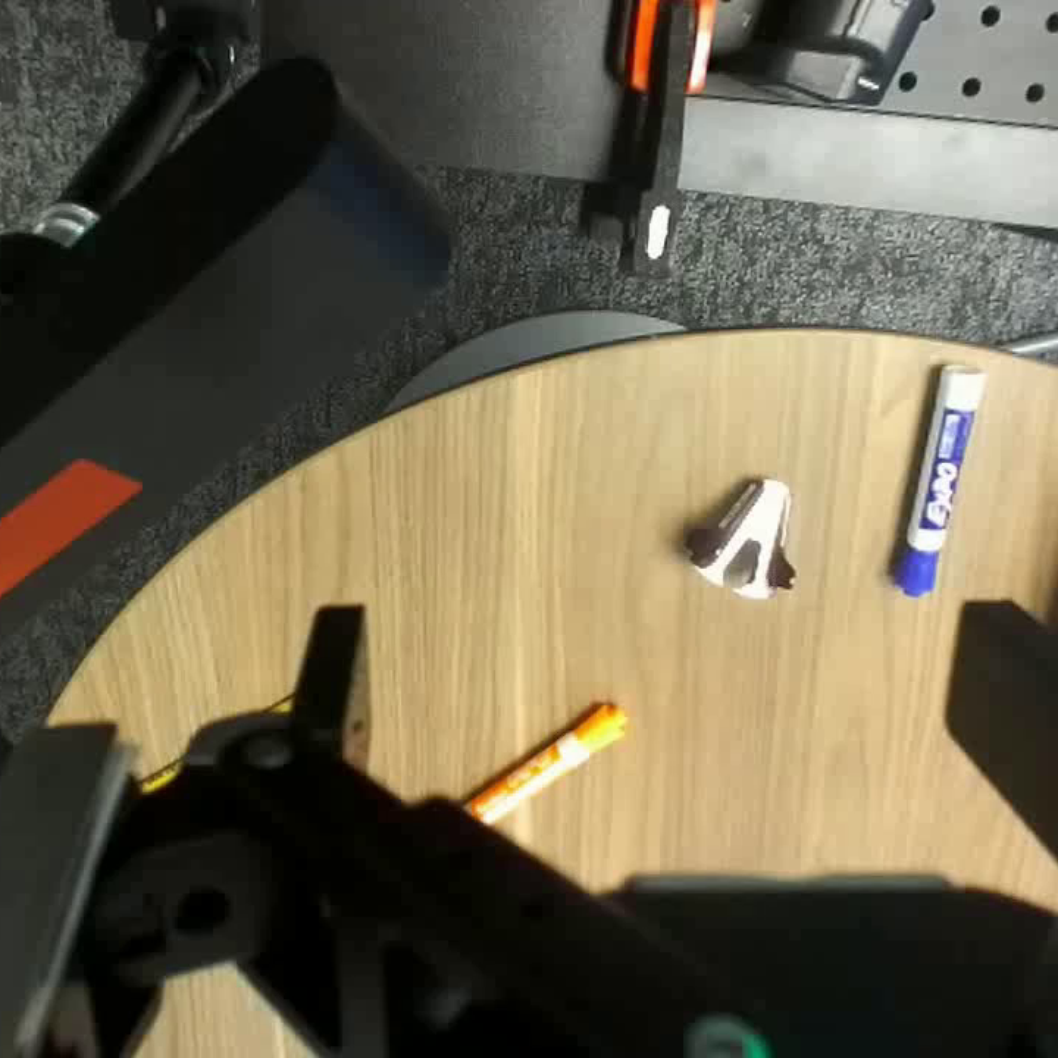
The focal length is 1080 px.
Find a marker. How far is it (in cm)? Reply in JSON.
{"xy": [964, 384], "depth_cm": 51.5}
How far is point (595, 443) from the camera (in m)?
0.536
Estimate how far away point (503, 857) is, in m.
0.092
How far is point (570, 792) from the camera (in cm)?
62.3
